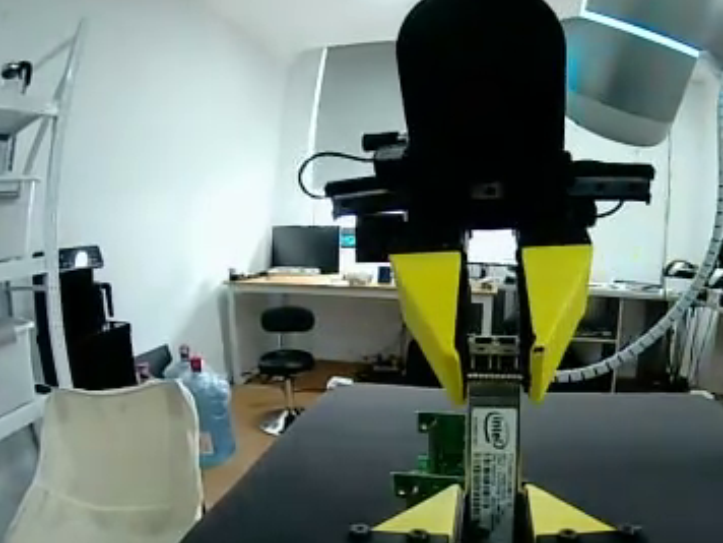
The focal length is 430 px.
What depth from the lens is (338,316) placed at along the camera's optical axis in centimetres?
325.1

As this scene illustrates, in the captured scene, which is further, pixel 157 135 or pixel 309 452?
pixel 157 135

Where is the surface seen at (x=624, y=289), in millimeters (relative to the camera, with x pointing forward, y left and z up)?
(2241, -1580, -81)

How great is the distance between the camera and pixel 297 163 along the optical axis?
3.395m

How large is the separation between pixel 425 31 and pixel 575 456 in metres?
0.483

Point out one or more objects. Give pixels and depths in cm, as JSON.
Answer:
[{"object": "optical module", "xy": [490, 432], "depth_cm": 9.8}]

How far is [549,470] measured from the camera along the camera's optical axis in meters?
0.411

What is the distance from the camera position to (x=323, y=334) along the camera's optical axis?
3302 millimetres

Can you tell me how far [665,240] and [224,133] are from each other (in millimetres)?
3205

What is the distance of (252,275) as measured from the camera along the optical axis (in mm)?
3153

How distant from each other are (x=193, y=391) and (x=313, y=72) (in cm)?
263.2

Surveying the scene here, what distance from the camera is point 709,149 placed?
2.328m

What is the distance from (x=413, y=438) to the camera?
20.73 inches

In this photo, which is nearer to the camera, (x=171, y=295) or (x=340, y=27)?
(x=171, y=295)

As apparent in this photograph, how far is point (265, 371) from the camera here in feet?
7.219

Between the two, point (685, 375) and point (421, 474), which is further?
point (685, 375)

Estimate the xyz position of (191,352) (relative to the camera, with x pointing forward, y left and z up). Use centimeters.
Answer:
(257.0, 111.5, -46.7)

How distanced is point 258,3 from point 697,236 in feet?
11.633
